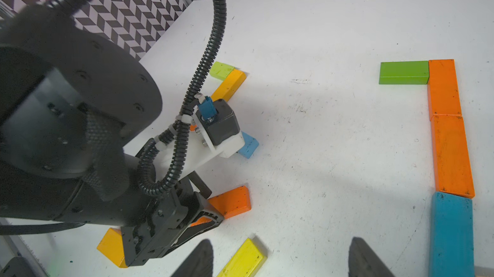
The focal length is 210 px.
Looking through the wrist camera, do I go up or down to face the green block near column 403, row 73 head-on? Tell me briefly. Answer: Up, toward the green block near column 403, row 73.
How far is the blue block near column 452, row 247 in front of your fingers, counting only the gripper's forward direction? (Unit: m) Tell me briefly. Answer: 0.062 meters in the pointing direction.
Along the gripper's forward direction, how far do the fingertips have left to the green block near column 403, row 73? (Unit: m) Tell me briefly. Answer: 0.233 meters along the approach axis.
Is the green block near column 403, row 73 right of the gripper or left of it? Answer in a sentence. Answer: Pretty sure it's right.
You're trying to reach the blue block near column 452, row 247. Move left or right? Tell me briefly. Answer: Going by the photo, right.
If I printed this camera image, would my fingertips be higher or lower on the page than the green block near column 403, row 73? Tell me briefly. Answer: In the camera image, the fingertips appear lower than the green block near column 403, row 73.
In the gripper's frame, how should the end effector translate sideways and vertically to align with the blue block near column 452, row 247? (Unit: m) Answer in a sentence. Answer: Move the gripper 0.157 meters to the right and 0.082 meters down.
